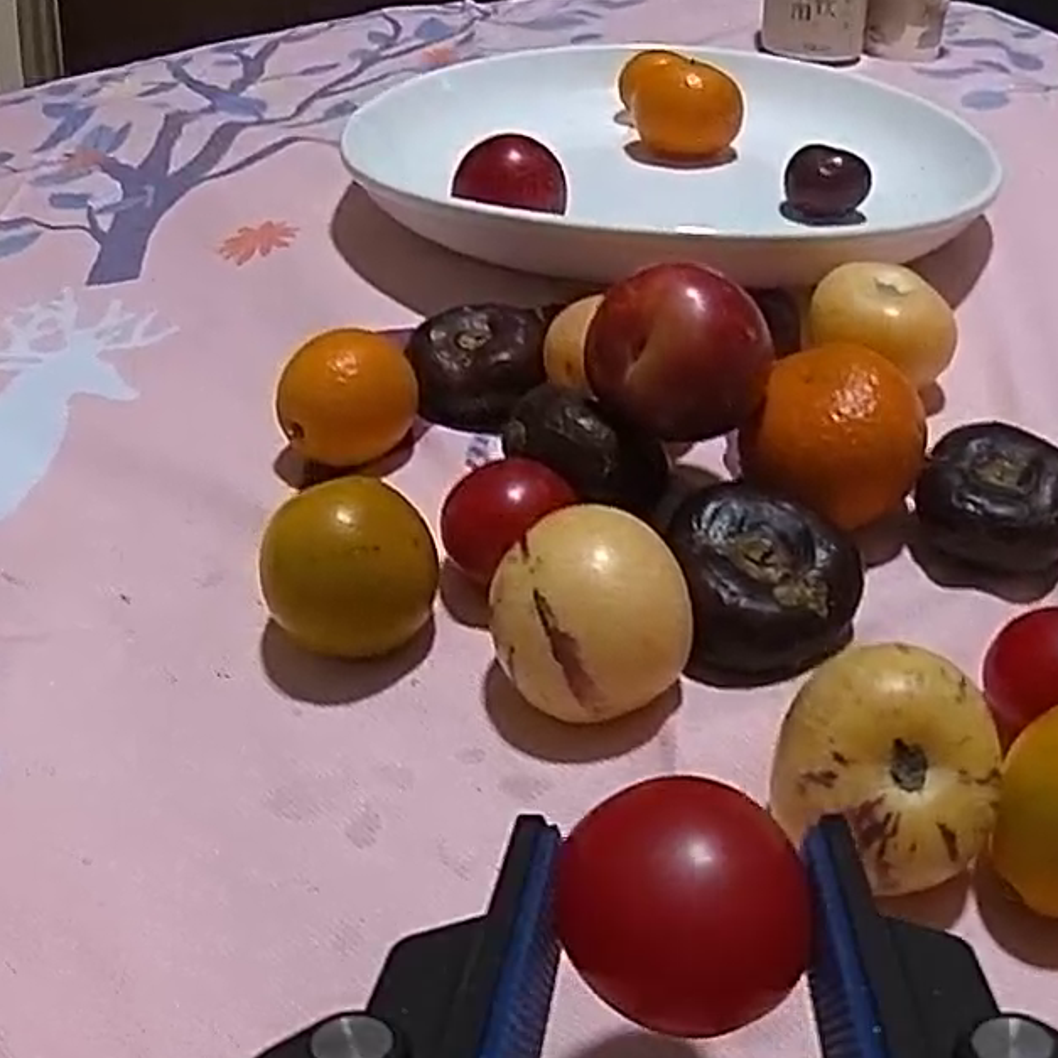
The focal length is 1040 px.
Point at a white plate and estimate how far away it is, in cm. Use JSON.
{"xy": [611, 240], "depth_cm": 28.6}
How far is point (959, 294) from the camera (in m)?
0.343
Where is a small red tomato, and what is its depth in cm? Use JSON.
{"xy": [677, 895], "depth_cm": 10.4}
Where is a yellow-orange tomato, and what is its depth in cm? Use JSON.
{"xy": [687, 110], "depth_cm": 39.4}
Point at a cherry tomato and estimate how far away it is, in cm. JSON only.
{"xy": [500, 498], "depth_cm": 21.6}
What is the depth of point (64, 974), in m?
0.146
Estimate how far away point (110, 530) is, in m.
0.236
